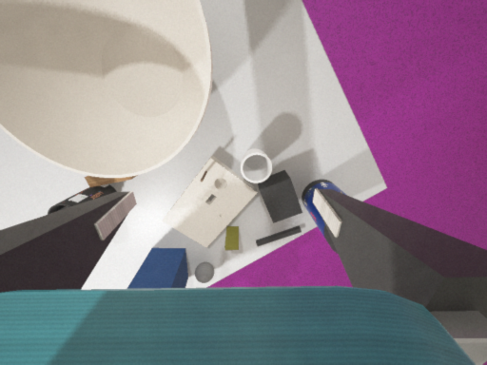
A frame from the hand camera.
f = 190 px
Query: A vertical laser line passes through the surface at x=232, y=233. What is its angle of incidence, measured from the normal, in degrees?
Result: 90
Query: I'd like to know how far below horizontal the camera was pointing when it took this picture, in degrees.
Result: 68
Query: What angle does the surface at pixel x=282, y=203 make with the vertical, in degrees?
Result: 90
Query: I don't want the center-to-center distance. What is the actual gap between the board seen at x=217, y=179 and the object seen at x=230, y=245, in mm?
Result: 7
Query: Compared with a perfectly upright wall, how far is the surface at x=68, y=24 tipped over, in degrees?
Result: 38
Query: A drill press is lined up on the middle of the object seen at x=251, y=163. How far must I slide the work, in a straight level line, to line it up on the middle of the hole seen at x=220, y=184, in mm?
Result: 69
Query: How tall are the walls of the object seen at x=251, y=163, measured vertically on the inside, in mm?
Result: 47
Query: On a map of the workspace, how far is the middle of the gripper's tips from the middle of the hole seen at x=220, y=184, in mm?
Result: 83
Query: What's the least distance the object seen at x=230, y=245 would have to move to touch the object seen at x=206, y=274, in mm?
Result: 82
